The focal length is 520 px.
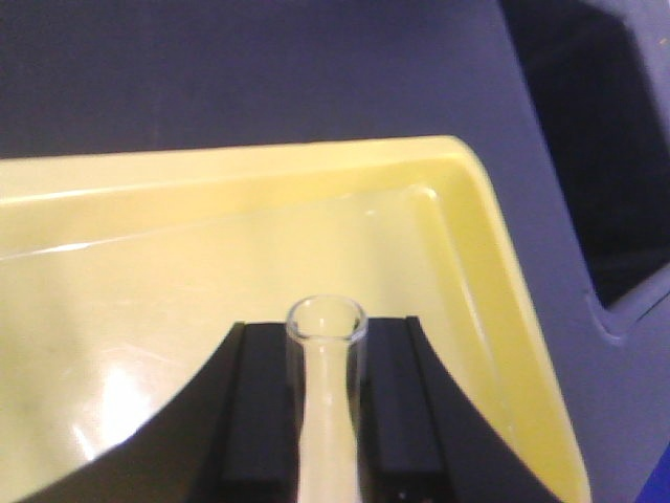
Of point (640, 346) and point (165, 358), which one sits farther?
point (640, 346)

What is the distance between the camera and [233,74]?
0.281 meters

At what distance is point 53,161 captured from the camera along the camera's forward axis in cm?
18.2

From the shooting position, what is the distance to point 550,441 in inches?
13.05

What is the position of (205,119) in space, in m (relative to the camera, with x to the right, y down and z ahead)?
(-0.060, -0.055, 0.261)

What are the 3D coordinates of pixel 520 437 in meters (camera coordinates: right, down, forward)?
(0.127, 0.134, 0.339)

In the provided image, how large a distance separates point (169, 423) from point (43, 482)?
5.60 inches

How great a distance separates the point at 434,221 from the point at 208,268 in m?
0.172

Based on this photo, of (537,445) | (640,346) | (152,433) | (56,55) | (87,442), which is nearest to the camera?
(152,433)

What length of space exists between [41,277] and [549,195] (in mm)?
430

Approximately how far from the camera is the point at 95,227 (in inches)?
8.13

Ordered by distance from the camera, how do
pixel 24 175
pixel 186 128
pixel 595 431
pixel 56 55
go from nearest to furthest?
pixel 24 175, pixel 56 55, pixel 186 128, pixel 595 431

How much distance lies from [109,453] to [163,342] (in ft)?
0.521

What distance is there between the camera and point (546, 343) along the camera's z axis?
417 mm

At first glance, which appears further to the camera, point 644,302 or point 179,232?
point 644,302

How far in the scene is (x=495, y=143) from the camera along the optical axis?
0.448 meters

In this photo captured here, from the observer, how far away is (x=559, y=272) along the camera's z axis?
46.1cm

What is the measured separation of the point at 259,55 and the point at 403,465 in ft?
0.866

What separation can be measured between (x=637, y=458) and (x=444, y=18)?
0.428 metres

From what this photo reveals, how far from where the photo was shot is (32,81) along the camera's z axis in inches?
8.36

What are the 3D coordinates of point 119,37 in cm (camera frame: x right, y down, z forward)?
(-9.6, -9.0, 24.3)

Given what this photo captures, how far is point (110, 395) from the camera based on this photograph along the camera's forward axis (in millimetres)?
204

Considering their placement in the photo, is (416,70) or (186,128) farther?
(416,70)
